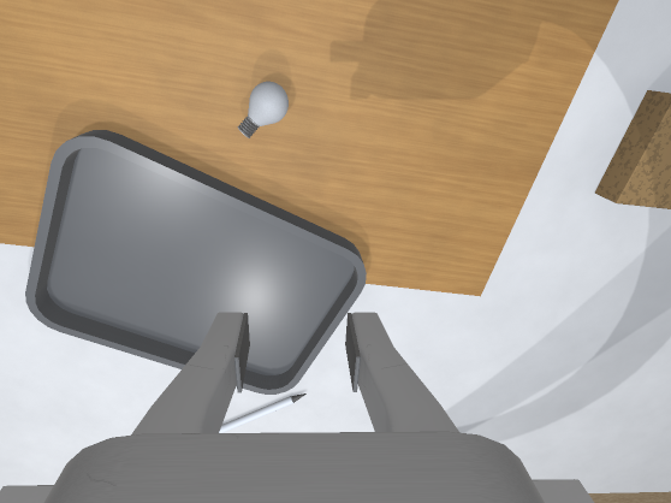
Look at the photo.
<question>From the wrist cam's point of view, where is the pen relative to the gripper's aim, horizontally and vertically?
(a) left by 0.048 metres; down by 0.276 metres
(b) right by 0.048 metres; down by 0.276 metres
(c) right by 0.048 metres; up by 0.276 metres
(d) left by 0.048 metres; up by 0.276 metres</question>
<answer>a</answer>
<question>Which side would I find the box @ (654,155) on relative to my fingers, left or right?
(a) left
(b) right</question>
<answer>b</answer>
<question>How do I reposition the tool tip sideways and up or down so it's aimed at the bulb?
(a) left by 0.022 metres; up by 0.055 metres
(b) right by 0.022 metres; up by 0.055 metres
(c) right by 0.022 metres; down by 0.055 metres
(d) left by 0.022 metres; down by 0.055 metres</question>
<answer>a</answer>
